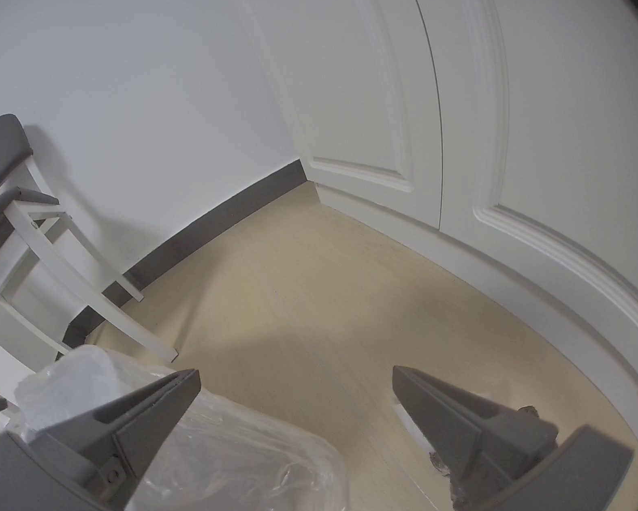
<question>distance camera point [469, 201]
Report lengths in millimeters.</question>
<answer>around 230 millimeters</answer>
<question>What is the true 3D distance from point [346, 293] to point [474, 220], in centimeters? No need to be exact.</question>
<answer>around 23 centimeters</answer>
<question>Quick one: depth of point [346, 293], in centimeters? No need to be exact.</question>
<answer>around 38 centimeters</answer>
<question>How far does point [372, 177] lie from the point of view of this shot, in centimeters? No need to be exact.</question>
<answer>around 36 centimeters</answer>
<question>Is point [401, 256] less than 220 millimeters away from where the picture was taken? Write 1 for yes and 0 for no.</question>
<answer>0</answer>
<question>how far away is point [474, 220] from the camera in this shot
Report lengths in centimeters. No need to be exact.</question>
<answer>around 24 centimeters</answer>
